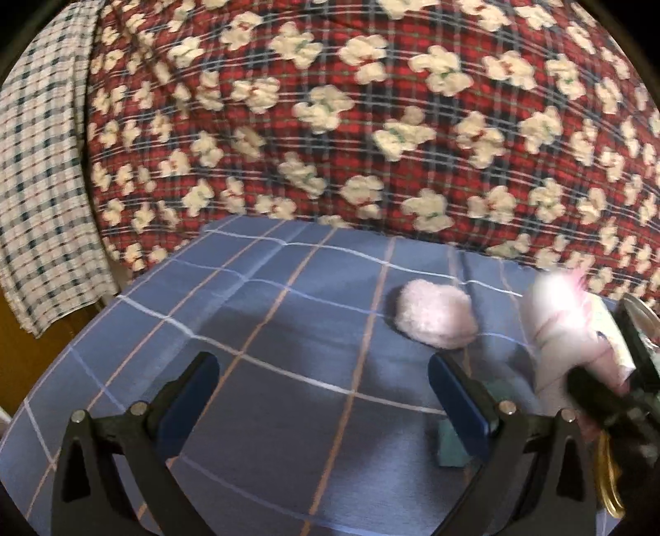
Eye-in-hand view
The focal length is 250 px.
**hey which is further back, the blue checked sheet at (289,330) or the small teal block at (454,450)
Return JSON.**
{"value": "blue checked sheet"}

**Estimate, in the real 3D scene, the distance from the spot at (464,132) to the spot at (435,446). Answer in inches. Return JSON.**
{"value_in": 13.1}

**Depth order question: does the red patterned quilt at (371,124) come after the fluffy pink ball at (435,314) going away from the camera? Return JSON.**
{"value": true}

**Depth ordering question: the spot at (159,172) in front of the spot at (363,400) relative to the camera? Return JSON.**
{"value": false}

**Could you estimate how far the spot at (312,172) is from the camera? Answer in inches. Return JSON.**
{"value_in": 13.6}

